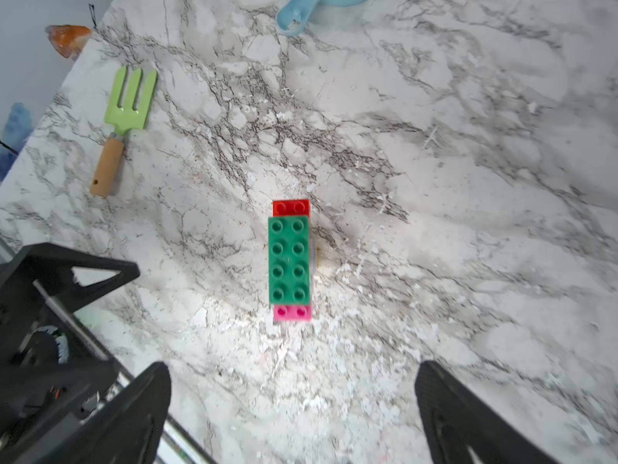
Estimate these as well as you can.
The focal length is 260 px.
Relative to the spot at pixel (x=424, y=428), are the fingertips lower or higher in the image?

higher

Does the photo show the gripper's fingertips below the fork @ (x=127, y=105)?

yes

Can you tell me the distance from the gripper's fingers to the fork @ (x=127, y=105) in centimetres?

43.9cm

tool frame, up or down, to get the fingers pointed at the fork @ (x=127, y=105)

up

